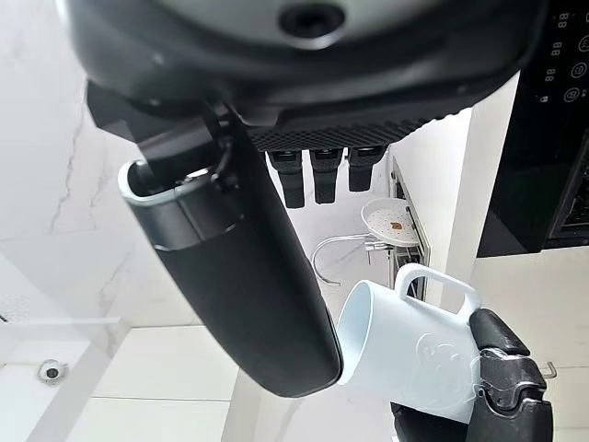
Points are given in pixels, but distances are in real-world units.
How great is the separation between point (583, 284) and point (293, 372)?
555mm

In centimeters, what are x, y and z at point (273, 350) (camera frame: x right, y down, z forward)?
(-0.5, 3.3, 7.6)

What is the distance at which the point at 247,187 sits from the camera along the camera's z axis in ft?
0.20

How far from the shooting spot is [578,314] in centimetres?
45.6

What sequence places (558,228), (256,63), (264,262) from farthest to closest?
(558,228), (264,262), (256,63)

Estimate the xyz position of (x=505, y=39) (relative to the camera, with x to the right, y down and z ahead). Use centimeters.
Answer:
(3.4, -3.0, 4.3)

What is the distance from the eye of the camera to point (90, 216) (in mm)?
991

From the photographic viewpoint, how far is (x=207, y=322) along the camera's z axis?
72 mm

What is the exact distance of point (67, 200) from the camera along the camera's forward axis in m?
0.96

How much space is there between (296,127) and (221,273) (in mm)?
37

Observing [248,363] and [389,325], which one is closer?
[248,363]

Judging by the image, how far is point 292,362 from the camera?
7.9 cm

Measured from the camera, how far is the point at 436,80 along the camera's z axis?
4.8 cm

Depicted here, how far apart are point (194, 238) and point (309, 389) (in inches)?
2.40

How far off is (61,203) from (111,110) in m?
1.20

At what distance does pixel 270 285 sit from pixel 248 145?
3.3 cm

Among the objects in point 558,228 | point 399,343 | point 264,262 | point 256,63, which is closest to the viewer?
point 256,63

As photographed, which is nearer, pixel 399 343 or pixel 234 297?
pixel 234 297

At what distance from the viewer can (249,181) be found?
61 millimetres

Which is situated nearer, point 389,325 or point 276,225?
point 276,225

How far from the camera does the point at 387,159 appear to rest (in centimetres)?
83.1

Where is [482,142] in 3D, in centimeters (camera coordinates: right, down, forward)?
(21.4, -9.9, 31.4)

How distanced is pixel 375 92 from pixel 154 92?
39 mm
